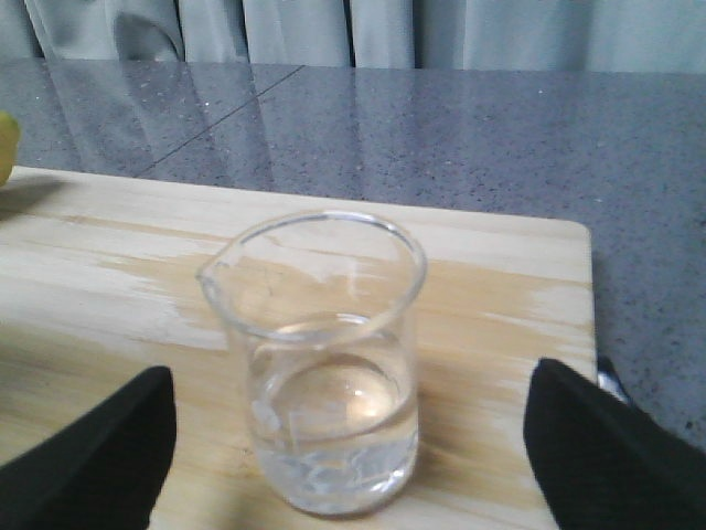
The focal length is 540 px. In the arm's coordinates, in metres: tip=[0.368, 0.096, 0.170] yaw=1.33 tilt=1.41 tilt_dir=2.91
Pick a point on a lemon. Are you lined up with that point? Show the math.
Lemon: at (8, 124)
Going straight down, the gripper lands at: (363, 431)
Offset right in the image: about -0.177 m
Offset up in the image: about 0.193 m
Image right, in the arm's axes = (cos(yaw), sin(yaw)) = (cos(1.33), sin(1.33)) = (0.238, 0.971)
Image up, in the arm's axes = (-sin(yaw), cos(yaw)) = (-0.971, 0.238)
Move = offset right * image right + offset up * image up = -0.177 * (0.238, 0.971) + 0.193 * (-0.971, 0.238) = (-0.230, -0.126) m
Goal = tip + move = (0.368, 0.096) + (-0.230, -0.126) = (0.138, -0.030) m
Length of the move = sqrt((-0.230)^2 + (-0.126)^2) = 0.262 m
Lined up (within 0.02 m)? 0.262 >= 0.02, so no
